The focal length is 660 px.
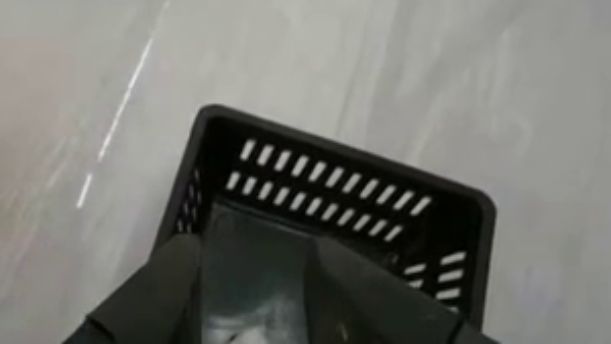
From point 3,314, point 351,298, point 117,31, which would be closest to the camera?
point 351,298

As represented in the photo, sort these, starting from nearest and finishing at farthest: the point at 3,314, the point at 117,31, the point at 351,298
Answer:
the point at 351,298 < the point at 3,314 < the point at 117,31

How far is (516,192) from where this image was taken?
0.319 m

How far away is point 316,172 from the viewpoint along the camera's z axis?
271 mm

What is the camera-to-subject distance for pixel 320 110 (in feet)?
1.006

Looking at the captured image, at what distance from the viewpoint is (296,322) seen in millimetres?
265

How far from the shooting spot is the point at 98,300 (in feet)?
0.823

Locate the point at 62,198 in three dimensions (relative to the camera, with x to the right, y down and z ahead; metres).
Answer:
(-0.100, 0.011, 0.260)

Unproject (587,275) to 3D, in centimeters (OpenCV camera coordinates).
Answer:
(12.1, 4.5, 31.3)

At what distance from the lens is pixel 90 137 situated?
0.272m

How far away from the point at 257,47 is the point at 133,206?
0.318ft

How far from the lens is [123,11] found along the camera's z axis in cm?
29.7

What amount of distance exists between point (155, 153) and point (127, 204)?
2.6 cm

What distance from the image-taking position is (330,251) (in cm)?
10.1

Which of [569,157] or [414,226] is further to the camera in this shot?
[569,157]

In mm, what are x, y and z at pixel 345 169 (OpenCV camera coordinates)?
(13, -1, 246)

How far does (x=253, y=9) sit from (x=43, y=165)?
0.411ft

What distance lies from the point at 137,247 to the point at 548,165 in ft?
0.637

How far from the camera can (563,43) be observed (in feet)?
1.172

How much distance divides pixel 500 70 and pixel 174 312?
29.4cm

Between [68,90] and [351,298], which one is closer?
[351,298]

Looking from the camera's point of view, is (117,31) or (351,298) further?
(117,31)

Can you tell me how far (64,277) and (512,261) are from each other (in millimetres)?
191
